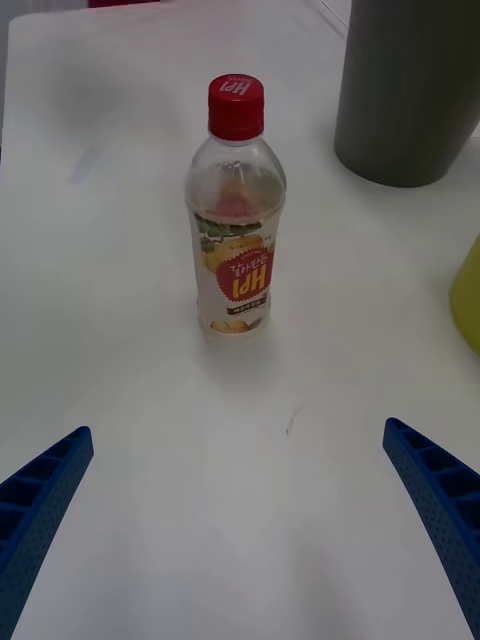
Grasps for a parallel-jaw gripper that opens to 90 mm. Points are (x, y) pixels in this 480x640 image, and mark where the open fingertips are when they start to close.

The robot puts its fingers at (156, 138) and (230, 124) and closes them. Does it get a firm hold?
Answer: No

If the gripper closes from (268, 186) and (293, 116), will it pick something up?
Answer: No

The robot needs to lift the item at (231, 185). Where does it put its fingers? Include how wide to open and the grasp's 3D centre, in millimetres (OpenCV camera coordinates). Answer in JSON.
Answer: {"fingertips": [[171, 156], [302, 148]], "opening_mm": 75, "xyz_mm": [1, -96, 220]}

